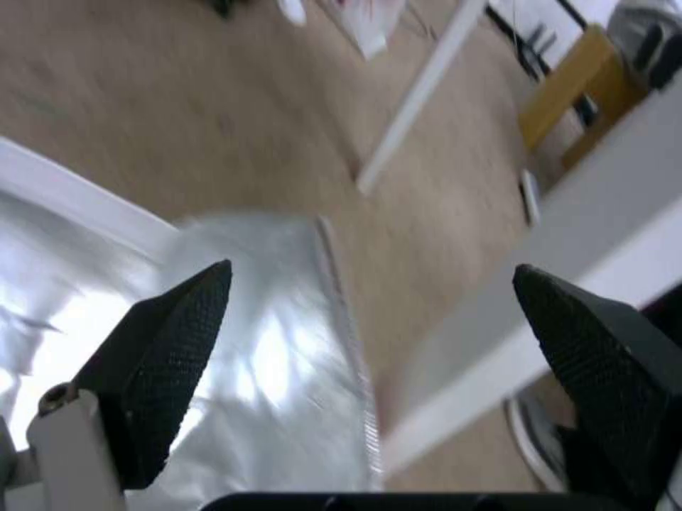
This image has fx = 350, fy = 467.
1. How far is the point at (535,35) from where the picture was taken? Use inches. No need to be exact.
Looks like 93in.
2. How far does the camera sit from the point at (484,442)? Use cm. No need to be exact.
Roughly 61cm.
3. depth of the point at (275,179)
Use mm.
It's about 660mm away.
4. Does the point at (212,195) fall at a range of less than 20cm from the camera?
no
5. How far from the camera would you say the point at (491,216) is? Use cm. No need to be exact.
Looks like 106cm.
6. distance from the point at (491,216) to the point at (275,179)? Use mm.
Best guess: 709mm.
